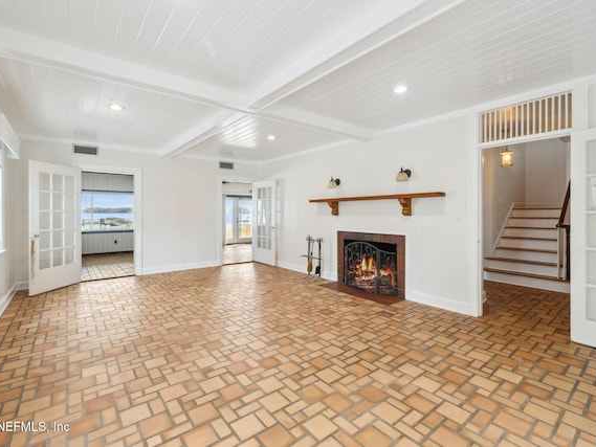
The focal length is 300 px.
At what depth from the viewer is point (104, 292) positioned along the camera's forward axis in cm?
470

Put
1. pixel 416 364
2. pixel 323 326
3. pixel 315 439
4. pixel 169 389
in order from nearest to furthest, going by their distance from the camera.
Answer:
1. pixel 315 439
2. pixel 169 389
3. pixel 416 364
4. pixel 323 326

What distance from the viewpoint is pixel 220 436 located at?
5.59 ft

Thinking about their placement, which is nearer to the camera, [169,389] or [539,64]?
[169,389]

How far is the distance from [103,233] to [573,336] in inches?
429

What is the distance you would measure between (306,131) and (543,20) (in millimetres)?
3102

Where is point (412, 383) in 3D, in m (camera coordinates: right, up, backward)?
(0.85, -1.20, -2.28)

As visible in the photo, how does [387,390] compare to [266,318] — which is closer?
[387,390]

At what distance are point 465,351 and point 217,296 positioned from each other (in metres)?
3.24

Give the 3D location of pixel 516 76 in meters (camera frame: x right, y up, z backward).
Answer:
(2.09, 1.41, -2.95)

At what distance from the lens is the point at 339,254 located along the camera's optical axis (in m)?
5.53

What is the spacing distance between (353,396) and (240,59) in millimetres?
2790

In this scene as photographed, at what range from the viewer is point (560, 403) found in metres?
2.08

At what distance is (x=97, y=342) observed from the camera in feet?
9.48

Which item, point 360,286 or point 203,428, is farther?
point 360,286

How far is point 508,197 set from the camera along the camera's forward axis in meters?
6.94

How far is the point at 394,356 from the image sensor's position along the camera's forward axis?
2700 mm

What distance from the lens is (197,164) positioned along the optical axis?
6728mm

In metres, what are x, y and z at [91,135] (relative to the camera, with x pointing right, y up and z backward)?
(-3.51, 1.50, -5.01)

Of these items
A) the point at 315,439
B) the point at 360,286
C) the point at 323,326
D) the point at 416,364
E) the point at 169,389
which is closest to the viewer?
the point at 315,439

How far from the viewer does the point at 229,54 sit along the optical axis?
8.18 feet

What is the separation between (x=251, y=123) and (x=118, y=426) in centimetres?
362

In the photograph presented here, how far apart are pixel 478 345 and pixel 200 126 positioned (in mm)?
4342
